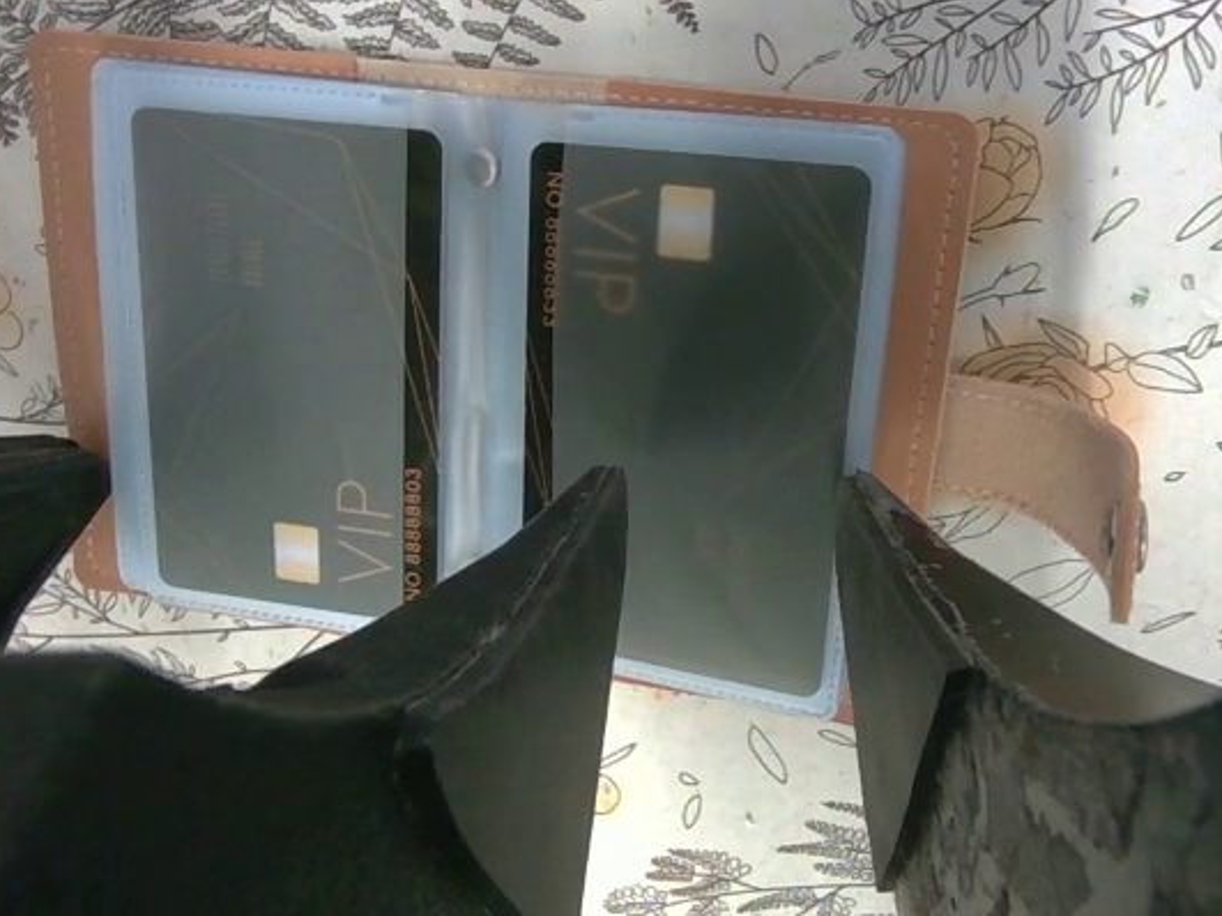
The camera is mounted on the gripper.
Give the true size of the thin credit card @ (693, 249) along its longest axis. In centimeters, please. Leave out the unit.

8.6

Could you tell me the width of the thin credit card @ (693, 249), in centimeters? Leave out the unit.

5.2

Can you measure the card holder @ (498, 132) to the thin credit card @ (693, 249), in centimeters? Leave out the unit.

3.5

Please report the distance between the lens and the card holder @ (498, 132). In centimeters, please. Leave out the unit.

15.3

